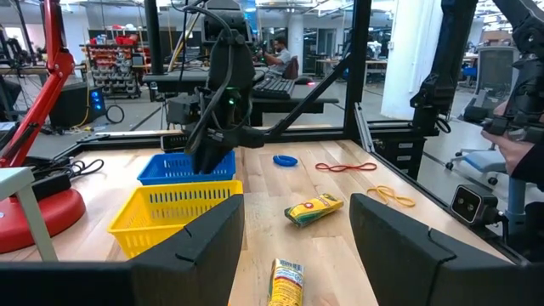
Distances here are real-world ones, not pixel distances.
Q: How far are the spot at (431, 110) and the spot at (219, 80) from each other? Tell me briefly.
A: Around 67.7 cm.
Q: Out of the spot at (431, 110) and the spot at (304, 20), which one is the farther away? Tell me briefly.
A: The spot at (304, 20) is the more distant one.
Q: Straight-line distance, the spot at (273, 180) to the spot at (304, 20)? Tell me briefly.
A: They're about 380.7 cm apart.
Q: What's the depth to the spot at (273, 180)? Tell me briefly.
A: The depth is 54.5 cm.
